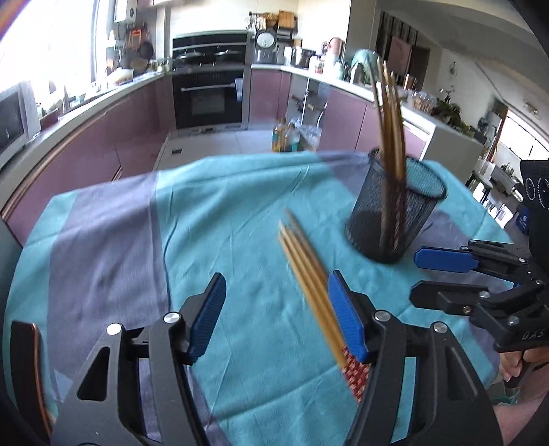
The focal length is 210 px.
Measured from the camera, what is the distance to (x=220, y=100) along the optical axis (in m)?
1.91

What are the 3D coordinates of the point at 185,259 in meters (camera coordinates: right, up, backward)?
(-0.084, -0.034, -0.184)

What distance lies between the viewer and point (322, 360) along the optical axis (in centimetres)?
13.2

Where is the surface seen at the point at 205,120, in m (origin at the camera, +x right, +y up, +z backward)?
(-0.761, 1.110, -2.022)

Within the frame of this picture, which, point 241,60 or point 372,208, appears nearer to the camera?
point 372,208

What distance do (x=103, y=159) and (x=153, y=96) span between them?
1.11 meters

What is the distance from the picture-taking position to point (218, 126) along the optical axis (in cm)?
210.4

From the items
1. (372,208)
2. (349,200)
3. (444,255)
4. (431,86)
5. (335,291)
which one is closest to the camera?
(335,291)

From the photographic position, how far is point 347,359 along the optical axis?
132 millimetres

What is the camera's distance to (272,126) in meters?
2.28

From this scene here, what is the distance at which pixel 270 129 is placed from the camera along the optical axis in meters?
2.30

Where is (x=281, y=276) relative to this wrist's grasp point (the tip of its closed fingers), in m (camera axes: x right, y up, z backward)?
(0.006, -0.013, -0.054)

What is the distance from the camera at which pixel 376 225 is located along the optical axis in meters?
0.20

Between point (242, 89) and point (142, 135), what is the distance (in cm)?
120.7

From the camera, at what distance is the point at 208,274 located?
0.582ft

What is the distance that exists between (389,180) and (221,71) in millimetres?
2220

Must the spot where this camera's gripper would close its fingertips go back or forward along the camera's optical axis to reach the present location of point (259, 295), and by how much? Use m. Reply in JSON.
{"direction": "forward", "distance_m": 0.039}

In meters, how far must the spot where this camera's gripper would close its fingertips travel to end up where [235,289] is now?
0.06

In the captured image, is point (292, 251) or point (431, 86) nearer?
point (292, 251)

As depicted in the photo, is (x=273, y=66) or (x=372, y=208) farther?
(x=273, y=66)

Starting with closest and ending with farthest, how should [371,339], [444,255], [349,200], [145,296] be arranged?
1. [371,339]
2. [444,255]
3. [145,296]
4. [349,200]

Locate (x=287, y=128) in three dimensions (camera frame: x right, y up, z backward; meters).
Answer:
(0.097, 0.799, -1.671)

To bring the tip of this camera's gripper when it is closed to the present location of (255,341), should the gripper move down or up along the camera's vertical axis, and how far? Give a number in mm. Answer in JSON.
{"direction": "down", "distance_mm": 54}

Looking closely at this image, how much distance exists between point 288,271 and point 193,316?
12.2cm

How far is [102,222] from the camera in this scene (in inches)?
7.47

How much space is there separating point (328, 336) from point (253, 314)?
0.06 m

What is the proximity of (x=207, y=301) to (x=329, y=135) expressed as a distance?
1.42 meters
